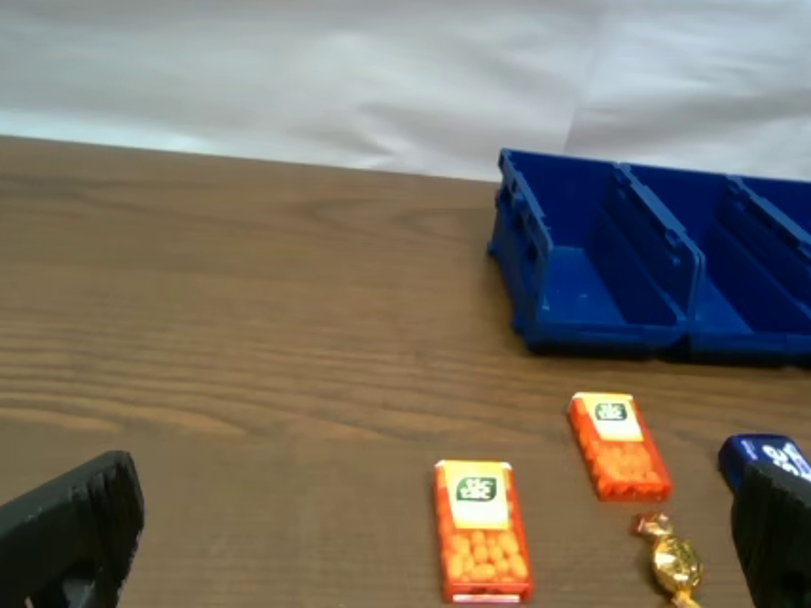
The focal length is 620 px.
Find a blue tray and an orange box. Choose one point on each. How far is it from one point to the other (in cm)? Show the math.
Blue tray: at (662, 260), depth ≈ 40.5 cm
Orange box: at (482, 535), depth ≈ 27.0 cm
Gap in the image plane ≈ 18.0 cm
Depth gap = 40.5 - 27.0 = 13.5 cm
Straight-line distance = √(gap in the image plane² + depth gap²) = √(18.0² + 13.5²) = 22.5 cm
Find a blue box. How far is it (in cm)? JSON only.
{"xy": [751, 447], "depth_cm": 32.5}
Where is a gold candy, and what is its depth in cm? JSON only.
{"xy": [675, 559], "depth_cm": 27.4}
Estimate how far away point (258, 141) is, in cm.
60.1
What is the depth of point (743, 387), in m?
0.403
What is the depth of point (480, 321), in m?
0.428
